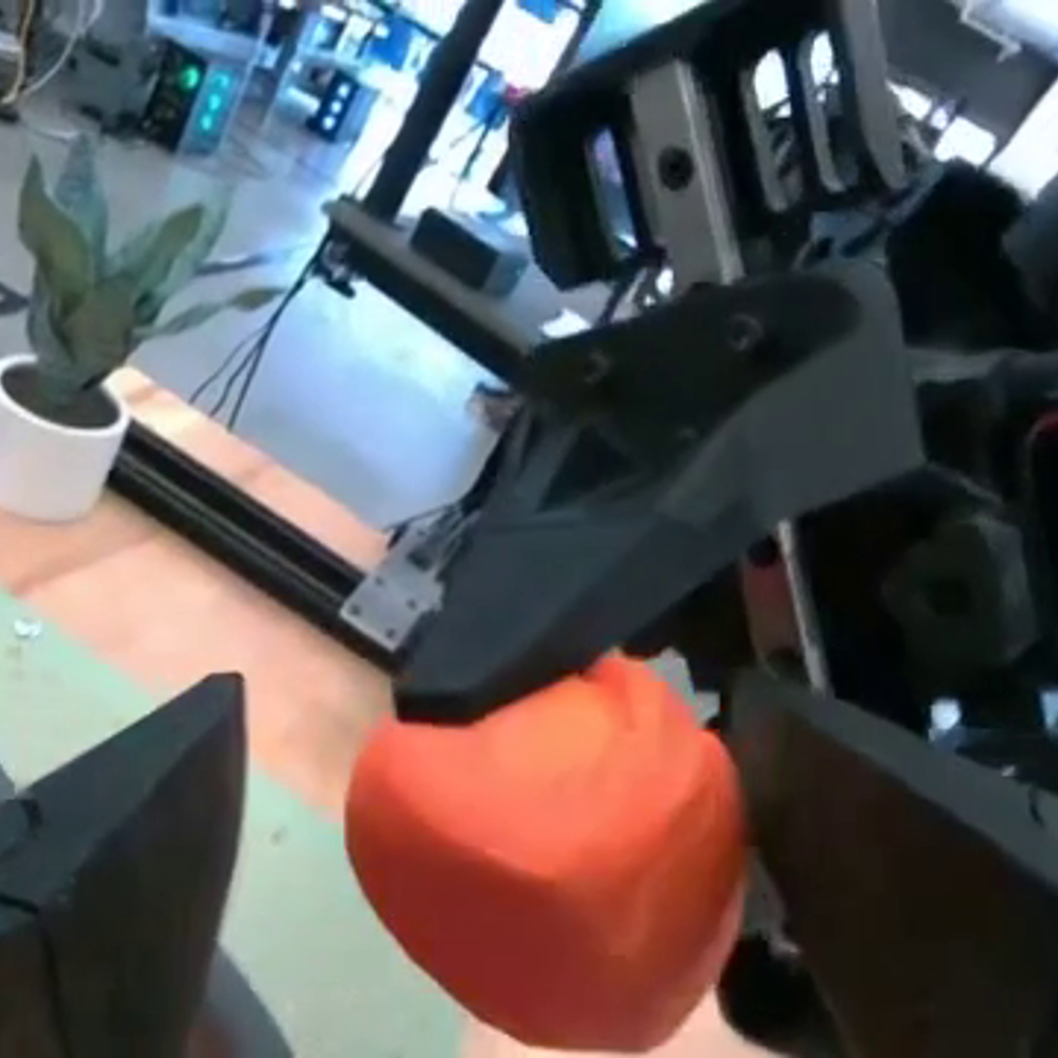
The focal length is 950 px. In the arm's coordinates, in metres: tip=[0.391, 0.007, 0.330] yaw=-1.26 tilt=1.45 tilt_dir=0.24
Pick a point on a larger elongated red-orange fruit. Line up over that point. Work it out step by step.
Larger elongated red-orange fruit: at (545, 821)
Where the gripper would land: (486, 704)
Error right in the picture ~ 0.001 m
Error up in the picture ~ -0.024 m
Picture right, in the arm's axes = (cos(yaw), sin(yaw)) = (cos(-1.26), sin(-1.26)) = (0.306, -0.952)
Picture up, in the arm's axes = (-sin(yaw), cos(yaw)) = (0.952, 0.306)
Move = error right * picture right + error up * picture up = 0.001 * (0.306, -0.952) + (-0.024) * (0.952, 0.306) = (-0.023, -0.008) m
Goal = tip + move = (0.391, 0.007) + (-0.023, -0.008) = (0.368, -0.001) m
Length of the move = sqrt((-0.023)**2 + (-0.008)**2) = 0.024 m
Already lined up (within 0.02 m)? 0.024 >= 0.02, so no
